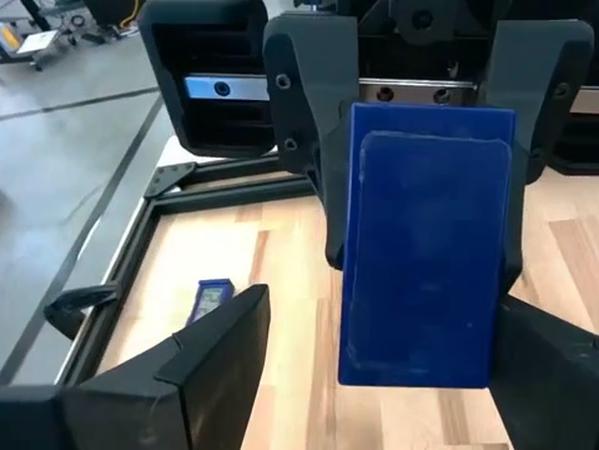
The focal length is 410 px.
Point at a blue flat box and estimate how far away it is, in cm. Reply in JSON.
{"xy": [427, 244], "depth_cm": 8.2}
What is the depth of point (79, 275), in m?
1.665
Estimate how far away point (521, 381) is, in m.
0.081
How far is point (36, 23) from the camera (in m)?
3.482
